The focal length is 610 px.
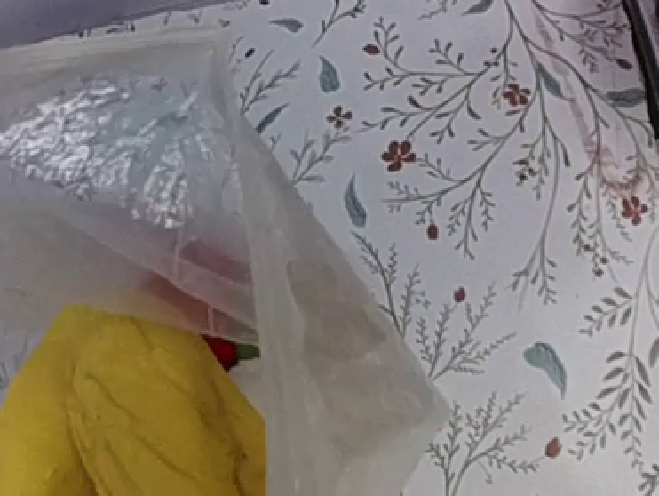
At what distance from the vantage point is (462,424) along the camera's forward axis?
0.859 ft

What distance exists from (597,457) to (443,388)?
0.078 metres

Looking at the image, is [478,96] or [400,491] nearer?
[400,491]

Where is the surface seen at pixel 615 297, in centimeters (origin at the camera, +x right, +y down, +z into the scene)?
(13.6, 2.3, 26.6)

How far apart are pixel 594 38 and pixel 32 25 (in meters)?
0.505

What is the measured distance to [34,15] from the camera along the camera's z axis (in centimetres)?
51.4

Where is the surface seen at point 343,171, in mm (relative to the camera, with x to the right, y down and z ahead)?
(8, -42, 333)

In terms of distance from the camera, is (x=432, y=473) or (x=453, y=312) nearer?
(x=432, y=473)

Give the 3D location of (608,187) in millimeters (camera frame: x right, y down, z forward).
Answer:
(144, -31, 289)

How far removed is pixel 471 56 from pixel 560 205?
0.362ft

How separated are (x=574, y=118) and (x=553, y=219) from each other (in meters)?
0.064

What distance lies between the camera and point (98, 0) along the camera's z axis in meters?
0.499

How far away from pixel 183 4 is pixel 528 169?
0.327 meters

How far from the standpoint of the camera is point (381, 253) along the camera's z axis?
0.307m

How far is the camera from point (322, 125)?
35.0 centimetres

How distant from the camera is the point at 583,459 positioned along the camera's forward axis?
241 mm

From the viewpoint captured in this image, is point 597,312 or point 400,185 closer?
point 597,312

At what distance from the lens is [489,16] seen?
1.160 feet

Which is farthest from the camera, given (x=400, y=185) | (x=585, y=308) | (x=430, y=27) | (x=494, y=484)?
(x=430, y=27)

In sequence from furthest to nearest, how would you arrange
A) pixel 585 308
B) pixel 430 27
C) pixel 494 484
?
pixel 430 27 → pixel 585 308 → pixel 494 484

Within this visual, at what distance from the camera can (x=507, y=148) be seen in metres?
0.313

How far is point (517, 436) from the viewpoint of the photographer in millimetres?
253

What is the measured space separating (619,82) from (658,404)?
0.580 ft
